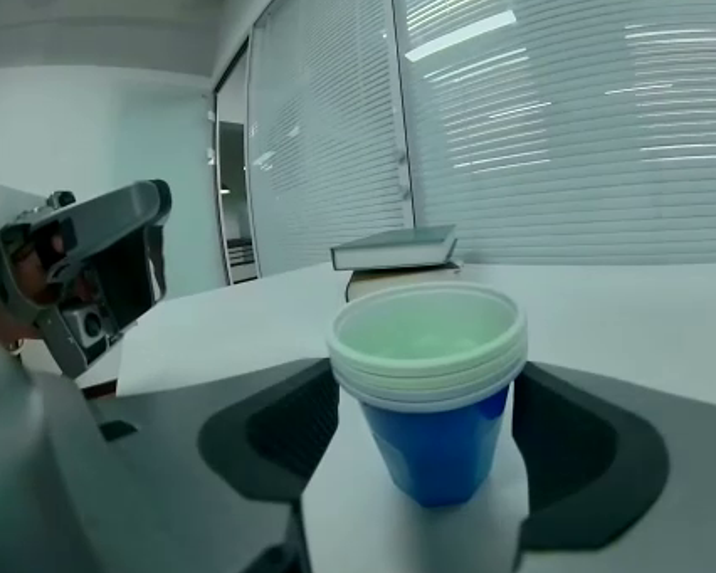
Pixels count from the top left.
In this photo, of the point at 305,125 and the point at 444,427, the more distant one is the point at 305,125.
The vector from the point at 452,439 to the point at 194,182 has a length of 248.0 cm.
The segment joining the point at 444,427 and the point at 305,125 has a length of 108.6 cm.
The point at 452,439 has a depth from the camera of 6.9 cm.
